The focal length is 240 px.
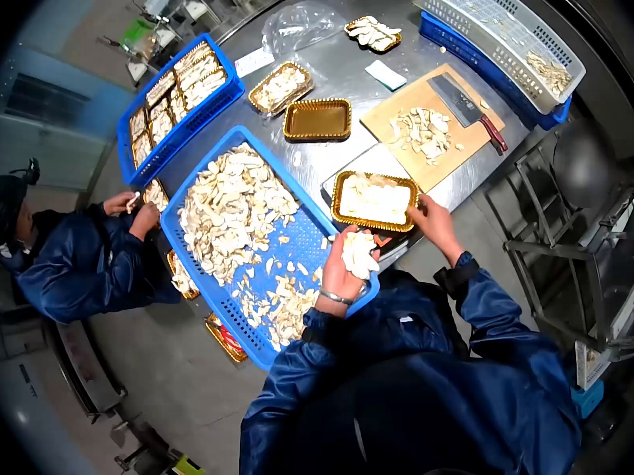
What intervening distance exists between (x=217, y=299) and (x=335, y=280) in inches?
16.53

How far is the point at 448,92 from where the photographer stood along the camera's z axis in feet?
1.804

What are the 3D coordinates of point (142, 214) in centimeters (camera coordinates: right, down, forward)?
(-57.6, -7.6, 64.9)

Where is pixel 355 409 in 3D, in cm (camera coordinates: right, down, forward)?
(3.8, 17.7, 20.3)

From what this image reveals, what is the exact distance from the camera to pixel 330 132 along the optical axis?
2.050ft

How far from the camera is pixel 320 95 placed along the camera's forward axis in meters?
0.654

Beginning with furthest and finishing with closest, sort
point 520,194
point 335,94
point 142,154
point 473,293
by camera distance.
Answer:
point 520,194, point 142,154, point 335,94, point 473,293

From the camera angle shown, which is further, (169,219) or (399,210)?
(169,219)

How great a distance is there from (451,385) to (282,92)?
2.609 feet

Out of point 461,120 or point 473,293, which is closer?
point 473,293

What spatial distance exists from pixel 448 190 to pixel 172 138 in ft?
2.935

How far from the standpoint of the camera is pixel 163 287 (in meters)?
0.724

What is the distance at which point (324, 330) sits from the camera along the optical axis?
0.374 meters

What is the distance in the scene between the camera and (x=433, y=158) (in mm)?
573

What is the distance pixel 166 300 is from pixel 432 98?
1090mm

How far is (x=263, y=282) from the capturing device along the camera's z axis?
2.244 ft

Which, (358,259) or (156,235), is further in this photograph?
(156,235)

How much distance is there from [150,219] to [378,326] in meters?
0.750

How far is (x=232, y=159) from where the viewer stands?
2.104 ft

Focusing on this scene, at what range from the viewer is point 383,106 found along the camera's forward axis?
1.979ft

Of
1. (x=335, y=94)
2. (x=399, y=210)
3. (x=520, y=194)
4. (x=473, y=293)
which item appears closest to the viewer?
(x=473, y=293)

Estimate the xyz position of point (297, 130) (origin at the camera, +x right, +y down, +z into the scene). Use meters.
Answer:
(-0.058, -0.302, 0.642)

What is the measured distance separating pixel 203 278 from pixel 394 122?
70.9 cm
